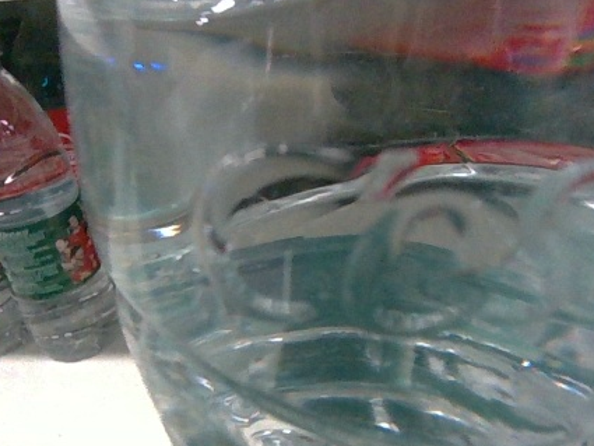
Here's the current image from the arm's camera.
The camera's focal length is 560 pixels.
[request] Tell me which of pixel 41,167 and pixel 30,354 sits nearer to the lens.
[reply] pixel 41,167
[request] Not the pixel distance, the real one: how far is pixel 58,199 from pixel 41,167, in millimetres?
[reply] 22
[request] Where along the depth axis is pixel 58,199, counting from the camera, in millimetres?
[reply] 342
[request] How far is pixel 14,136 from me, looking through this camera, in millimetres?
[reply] 322
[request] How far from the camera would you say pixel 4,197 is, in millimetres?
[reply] 326
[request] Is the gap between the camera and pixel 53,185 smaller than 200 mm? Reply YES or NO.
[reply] NO
